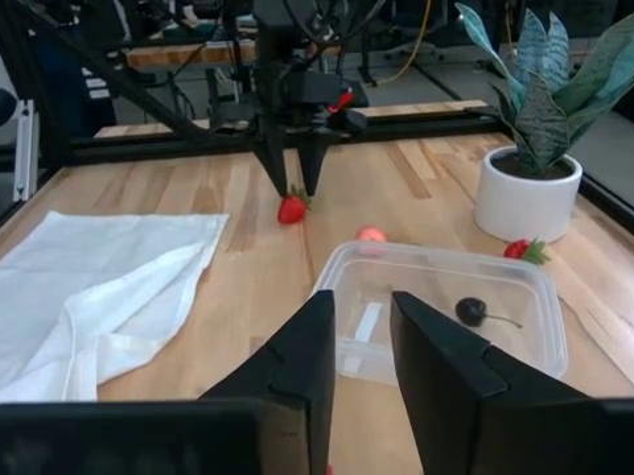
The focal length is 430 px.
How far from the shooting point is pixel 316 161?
48.9 cm

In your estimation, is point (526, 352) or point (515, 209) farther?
point (515, 209)

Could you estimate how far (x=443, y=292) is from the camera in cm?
36.8

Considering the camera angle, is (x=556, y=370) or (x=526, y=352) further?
(x=526, y=352)

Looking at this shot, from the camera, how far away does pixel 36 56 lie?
61.1cm

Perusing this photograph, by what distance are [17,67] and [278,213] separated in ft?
1.410

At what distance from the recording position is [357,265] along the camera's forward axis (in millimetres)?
374

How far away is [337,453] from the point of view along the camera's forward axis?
272mm

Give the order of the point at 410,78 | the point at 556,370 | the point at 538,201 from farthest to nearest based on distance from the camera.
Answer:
1. the point at 410,78
2. the point at 538,201
3. the point at 556,370

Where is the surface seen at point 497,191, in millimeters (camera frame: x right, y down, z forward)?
(188, -48, 441)

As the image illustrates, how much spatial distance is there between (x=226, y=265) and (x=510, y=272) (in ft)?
0.892

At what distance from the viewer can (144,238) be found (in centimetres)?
49.8

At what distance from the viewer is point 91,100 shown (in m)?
1.627

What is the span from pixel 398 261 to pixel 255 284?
14.1 centimetres

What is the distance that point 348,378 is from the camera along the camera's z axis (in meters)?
0.320

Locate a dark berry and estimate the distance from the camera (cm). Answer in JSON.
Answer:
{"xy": [470, 313], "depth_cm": 34.3}

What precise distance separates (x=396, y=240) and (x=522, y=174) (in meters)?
0.148

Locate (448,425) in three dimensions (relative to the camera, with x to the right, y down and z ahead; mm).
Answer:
(22, 32, 72)
